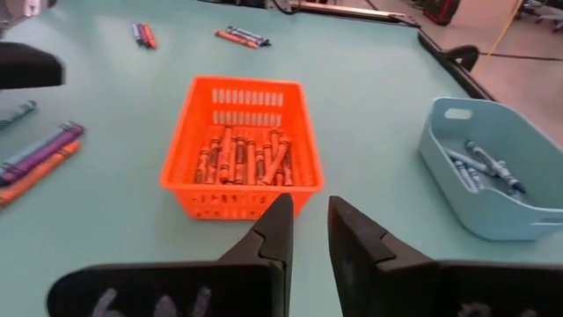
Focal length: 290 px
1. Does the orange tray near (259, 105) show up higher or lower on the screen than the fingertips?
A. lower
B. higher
B
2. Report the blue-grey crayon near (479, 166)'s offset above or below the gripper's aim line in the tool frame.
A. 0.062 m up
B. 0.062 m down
B
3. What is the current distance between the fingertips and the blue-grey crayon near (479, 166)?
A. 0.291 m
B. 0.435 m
A
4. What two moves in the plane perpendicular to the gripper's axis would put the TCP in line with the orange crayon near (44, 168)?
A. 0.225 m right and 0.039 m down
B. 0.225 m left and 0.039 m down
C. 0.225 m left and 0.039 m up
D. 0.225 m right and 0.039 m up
B
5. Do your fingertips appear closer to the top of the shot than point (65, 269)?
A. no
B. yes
B
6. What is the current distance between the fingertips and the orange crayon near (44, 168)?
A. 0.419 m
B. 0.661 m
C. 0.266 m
C
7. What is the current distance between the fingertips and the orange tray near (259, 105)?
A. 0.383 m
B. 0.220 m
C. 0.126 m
B
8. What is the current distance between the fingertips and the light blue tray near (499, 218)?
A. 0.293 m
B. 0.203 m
B
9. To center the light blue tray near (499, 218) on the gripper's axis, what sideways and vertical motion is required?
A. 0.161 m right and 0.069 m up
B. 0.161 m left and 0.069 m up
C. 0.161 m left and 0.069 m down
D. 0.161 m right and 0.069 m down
D
